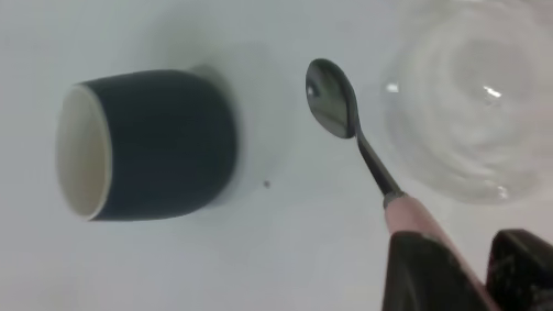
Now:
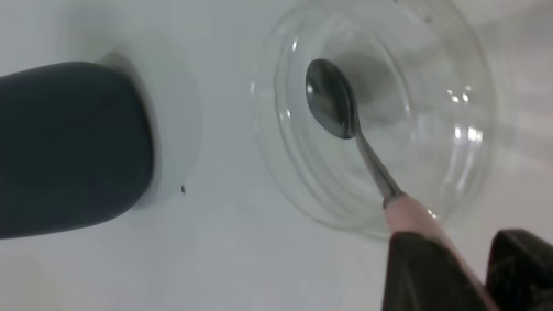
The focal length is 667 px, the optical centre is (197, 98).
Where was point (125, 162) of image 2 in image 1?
[217, 158]
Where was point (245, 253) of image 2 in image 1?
[335, 238]
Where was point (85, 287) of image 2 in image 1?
[139, 293]
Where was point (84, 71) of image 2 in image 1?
[179, 77]
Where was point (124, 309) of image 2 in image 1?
[187, 309]
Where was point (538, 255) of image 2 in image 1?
on the gripper
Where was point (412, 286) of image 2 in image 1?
on the gripper
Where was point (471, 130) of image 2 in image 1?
out of view
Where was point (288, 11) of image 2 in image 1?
[398, 18]
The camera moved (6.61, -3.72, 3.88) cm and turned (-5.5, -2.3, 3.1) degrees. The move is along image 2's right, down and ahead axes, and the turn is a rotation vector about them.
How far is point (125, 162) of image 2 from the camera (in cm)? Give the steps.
In image 1: (217, 158)
Lens distortion: small
Corrected for the turn = (217, 158) rotated by (5.5, 2.3, -3.1) degrees = (245, 92)
Disparity in x = 245 − 125 = 120 px
Pixels from centre = 245 − 197 = 48 px
Depth = (focal length × move right − pixels from centre × move ahead) ÷ disparity = (667 × 6.61 − 48 × 3.88) ÷ 120 = (4408.87 − 186.24) ÷ 120 = 4222.63 ÷ 120 = 35.2 cm
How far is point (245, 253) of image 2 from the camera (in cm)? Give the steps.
In image 1: (335, 238)
Lens distortion: small
Corrected for the turn = (335, 238) rotated by (5.5, 2.3, -3.1) degrees = (367, 165)
Disparity in x = 367 − 245 = 122 px
Pixels from centre = 367 − 197 = 170 px
Depth = (focal length × move right − pixels from centre × move ahead) ÷ disparity = (667 × 6.61 − 170 × 3.88) ÷ 122 = (4408.87 − 659.6) ÷ 122 = 3749.27 ÷ 122 = 30.7 cm
